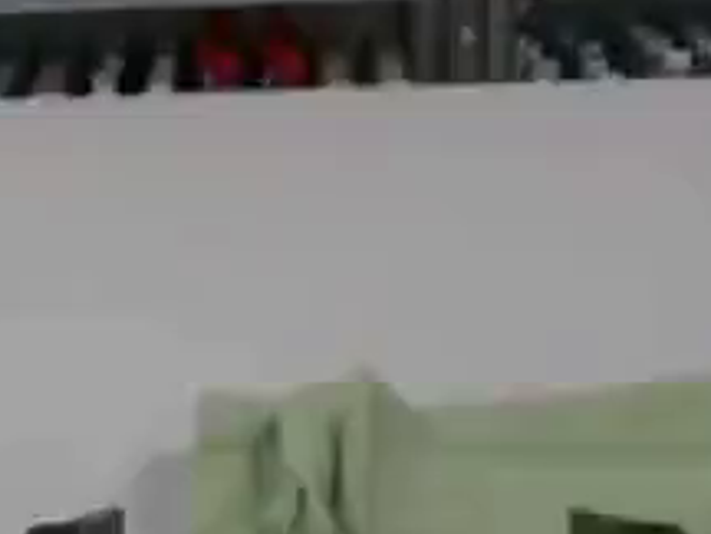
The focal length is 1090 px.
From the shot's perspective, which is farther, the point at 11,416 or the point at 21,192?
the point at 21,192

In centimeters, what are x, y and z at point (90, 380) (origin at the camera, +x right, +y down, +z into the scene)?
(-8.4, 3.6, 33.7)

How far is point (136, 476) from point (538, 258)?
0.617 feet

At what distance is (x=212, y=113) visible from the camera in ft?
1.855

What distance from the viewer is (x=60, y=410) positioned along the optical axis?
321 millimetres

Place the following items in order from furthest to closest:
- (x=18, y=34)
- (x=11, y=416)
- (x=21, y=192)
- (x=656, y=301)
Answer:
1. (x=18, y=34)
2. (x=21, y=192)
3. (x=656, y=301)
4. (x=11, y=416)

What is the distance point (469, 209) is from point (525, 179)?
0.043 meters

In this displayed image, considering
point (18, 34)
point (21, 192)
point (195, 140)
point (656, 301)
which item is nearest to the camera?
point (656, 301)

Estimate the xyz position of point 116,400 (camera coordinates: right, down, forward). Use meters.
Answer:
(-0.073, 0.041, 0.327)

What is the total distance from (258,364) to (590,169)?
0.220 meters

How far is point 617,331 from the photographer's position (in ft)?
1.210

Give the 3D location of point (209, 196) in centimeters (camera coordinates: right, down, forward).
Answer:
(-6.5, -3.1, 47.2)

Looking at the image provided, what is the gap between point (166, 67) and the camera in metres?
1.388

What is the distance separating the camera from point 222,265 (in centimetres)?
40.9

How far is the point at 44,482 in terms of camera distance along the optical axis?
0.290m

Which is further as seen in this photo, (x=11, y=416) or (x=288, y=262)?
(x=288, y=262)

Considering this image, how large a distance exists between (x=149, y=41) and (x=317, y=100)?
3.170 ft

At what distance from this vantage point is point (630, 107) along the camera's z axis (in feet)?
1.881

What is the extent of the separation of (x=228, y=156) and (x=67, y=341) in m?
0.177

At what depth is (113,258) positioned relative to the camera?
1.361 feet

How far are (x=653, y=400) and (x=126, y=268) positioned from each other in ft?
0.639

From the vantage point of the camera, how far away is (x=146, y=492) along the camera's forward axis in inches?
11.30

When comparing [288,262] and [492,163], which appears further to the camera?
[492,163]
